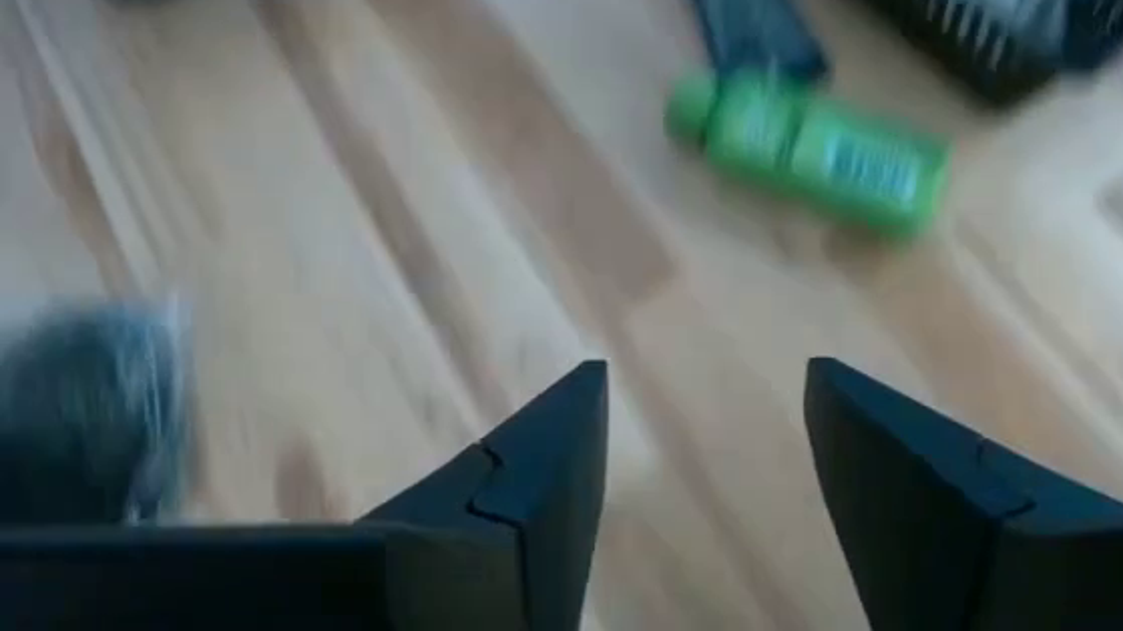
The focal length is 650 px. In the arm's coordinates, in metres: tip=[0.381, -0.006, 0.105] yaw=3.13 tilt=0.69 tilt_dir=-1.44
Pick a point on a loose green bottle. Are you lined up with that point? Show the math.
Loose green bottle: at (808, 147)
Going straight down, the gripper lands at: (728, 431)
Error right in the picture ≈ 0.030 m
Error up in the picture ≈ 0.089 m
Picture right, in the arm's axes = (cos(yaw), sin(yaw)) = (cos(3.13), sin(3.13)) = (-1.000, 0.012)
Picture up, in the arm's axes = (-sin(yaw), cos(yaw)) = (-0.012, -1.000)
Move = error right * picture right + error up * picture up = 0.030 * (-1.000, 0.012) + 0.089 * (-0.012, -1.000) = (-0.031, -0.089) m
Target = tip + move = (0.381, -0.006) + (-0.031, -0.089) = (0.350, -0.095) m
Length of the move = sqrt((-0.031)^2 + (-0.089)^2) = 0.094 m
Lined up (within 0.02 m)? 0.094 >= 0.02, so no
